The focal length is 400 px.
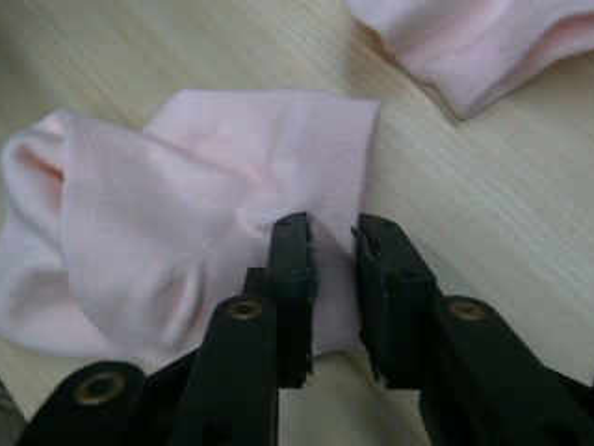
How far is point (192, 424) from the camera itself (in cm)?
4.7

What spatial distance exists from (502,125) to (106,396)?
0.387 feet

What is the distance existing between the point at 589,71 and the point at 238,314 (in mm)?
123

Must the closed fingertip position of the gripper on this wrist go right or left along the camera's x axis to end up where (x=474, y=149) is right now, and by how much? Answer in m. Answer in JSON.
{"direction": "right", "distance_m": 0.042}

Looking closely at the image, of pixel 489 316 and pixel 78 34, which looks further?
pixel 78 34

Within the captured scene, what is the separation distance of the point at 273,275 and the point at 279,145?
52 mm

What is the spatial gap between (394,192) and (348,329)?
0.152 ft

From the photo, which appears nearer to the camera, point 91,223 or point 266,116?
point 91,223

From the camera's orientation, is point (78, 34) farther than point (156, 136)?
Yes

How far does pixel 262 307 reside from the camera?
68 mm

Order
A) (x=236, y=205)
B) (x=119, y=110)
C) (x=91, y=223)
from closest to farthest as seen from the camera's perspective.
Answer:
(x=91, y=223)
(x=236, y=205)
(x=119, y=110)

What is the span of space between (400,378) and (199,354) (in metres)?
0.04

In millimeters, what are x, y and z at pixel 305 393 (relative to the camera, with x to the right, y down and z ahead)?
(2, 46, 108)

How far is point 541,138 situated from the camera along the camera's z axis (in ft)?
0.38

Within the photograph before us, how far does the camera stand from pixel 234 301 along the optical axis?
0.226 ft

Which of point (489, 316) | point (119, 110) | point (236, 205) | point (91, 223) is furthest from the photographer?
point (119, 110)

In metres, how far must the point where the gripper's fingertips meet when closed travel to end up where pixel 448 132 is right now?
0.05

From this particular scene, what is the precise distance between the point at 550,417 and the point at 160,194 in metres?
0.09

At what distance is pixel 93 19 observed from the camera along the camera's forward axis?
144mm

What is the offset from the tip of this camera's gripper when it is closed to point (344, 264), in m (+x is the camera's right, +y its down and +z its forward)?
(0.001, 0.003, -0.024)

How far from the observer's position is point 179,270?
0.315ft

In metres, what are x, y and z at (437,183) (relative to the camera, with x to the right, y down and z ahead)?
(0.040, -0.011, 0.116)

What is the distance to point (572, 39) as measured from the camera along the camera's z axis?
9.9cm

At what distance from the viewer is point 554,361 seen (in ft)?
0.34

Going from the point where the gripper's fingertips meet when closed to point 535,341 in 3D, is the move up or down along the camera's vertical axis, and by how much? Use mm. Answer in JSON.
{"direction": "down", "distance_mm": 24}

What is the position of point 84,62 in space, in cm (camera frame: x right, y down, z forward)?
(-7.4, -5.6, 14.1)

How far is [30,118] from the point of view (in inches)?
5.45
